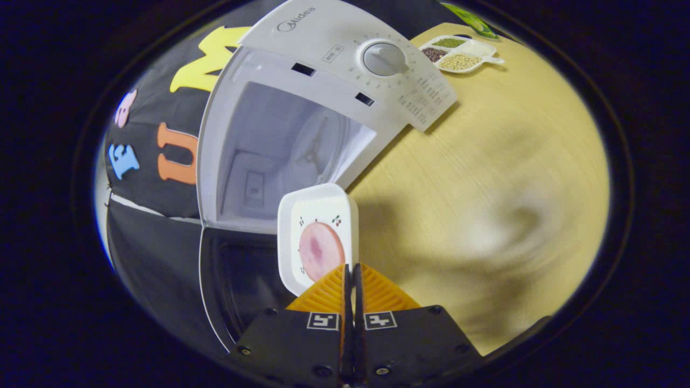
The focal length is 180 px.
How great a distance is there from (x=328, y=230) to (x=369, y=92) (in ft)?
0.531

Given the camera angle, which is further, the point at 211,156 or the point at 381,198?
the point at 381,198

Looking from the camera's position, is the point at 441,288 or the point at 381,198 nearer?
the point at 441,288

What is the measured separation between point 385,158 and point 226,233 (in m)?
0.340

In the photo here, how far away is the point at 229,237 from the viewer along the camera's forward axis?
28.0cm

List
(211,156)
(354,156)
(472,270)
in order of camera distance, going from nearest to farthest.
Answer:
1. (472,270)
2. (211,156)
3. (354,156)

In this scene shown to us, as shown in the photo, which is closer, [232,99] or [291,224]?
[232,99]

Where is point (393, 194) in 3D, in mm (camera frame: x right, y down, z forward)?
(66, -5, 236)

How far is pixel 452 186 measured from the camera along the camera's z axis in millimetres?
170

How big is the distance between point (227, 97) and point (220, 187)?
0.574 ft

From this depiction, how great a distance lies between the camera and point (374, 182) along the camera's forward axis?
0.268 meters

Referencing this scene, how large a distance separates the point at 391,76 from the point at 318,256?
22.4 cm

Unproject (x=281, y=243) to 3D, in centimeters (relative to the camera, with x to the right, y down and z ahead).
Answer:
(-9.6, 7.7, 23.4)

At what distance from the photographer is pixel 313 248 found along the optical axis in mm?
197

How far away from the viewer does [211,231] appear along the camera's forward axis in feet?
0.854

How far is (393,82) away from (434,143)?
0.357 ft

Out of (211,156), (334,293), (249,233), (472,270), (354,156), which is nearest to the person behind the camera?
(334,293)

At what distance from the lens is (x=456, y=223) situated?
0.525 ft

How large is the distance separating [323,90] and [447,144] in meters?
0.159

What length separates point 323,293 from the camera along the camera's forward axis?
97 mm

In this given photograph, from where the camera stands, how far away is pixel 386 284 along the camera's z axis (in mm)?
107

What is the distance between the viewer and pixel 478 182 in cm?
14.5

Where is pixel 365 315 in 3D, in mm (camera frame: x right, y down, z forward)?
(9, 66, 67)
